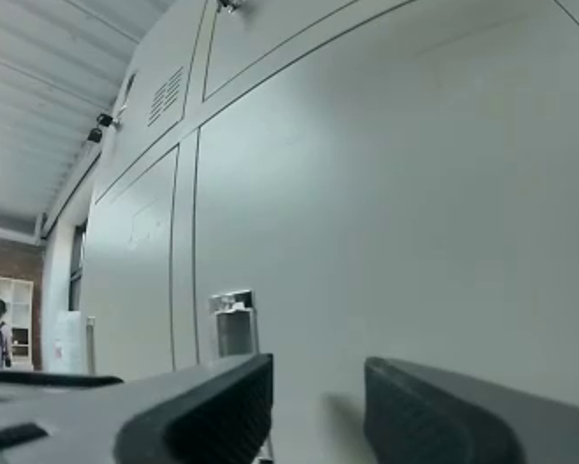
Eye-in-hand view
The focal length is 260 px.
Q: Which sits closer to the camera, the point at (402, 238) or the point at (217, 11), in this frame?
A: the point at (402, 238)
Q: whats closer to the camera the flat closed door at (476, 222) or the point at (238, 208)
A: the flat closed door at (476, 222)
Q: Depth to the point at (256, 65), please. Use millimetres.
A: 191 millimeters
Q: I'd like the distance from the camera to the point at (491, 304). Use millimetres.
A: 76 millimeters
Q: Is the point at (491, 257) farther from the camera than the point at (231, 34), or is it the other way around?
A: the point at (231, 34)
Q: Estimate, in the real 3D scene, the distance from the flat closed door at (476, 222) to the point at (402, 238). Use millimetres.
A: 30 millimeters
